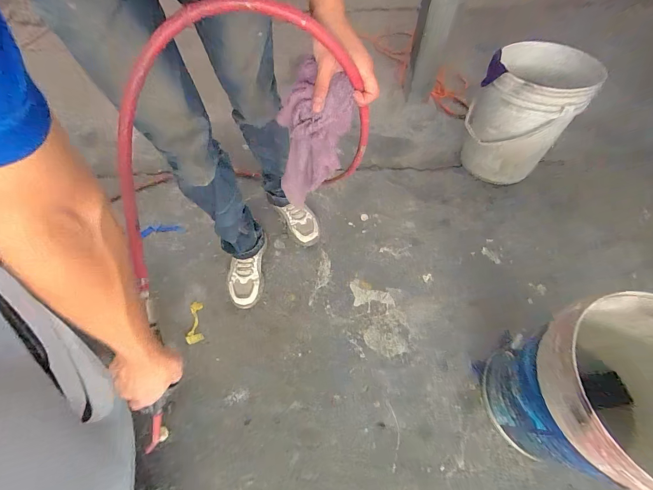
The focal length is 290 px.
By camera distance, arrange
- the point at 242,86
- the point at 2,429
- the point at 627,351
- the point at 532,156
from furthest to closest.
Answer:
1. the point at 532,156
2. the point at 627,351
3. the point at 242,86
4. the point at 2,429

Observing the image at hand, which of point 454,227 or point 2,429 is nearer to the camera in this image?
point 2,429

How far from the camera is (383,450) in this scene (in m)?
0.69

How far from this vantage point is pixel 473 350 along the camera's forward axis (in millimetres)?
779

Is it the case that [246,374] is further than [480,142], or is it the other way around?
[480,142]

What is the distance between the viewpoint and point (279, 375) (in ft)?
2.55

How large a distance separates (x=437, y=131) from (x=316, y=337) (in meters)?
1.01

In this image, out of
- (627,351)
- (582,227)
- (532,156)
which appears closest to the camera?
(627,351)

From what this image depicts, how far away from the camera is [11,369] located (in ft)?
1.27

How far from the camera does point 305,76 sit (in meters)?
0.41

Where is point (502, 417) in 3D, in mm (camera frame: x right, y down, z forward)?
(395, 386, 659)

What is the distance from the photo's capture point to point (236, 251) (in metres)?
0.78

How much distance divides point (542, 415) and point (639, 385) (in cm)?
39.6

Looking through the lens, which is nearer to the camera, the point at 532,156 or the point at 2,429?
the point at 2,429

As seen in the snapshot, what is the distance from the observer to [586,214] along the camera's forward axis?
0.86 m

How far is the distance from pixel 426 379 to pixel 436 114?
3.599 feet

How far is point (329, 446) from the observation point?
0.70 metres

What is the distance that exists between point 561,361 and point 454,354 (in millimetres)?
343

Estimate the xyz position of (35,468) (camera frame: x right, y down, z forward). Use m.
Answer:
(-0.364, 0.279, 0.367)

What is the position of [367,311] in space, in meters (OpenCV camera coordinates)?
(0.120, 0.197, 0.869)

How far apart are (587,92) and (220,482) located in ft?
4.50

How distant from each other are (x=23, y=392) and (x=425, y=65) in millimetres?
1372

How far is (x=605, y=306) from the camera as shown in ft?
1.95
